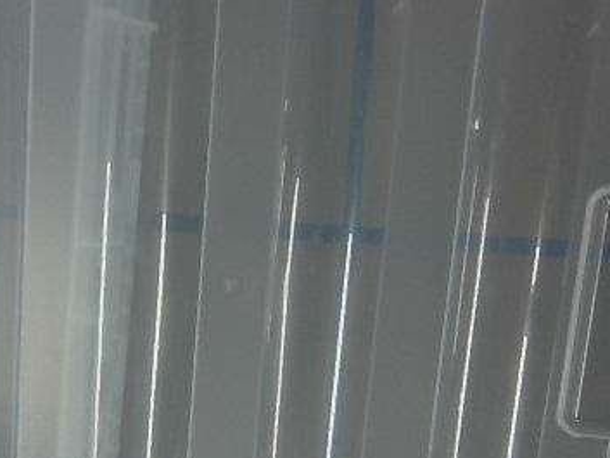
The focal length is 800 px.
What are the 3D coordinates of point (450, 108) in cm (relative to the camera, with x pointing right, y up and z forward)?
(7.9, 6.6, 44.9)

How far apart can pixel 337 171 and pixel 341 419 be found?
14.3cm

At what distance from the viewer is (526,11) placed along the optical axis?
1.459 ft

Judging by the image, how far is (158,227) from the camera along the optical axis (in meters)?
0.45

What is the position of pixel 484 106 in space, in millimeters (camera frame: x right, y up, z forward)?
(98, 67, 449)

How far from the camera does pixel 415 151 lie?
450mm

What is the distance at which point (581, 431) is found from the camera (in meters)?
0.47

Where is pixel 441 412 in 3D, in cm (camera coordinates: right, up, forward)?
(8.0, -10.7, 46.5)

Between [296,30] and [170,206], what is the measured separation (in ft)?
0.39

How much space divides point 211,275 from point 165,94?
103 millimetres

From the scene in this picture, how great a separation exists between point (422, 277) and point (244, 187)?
113 mm

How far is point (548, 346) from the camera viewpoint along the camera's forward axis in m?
0.46

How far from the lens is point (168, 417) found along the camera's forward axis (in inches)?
18.19

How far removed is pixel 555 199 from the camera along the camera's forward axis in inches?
17.89

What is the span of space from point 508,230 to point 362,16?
0.469 ft

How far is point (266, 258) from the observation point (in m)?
0.45

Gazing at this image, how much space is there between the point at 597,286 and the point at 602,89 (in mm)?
109

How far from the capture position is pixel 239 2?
442 mm
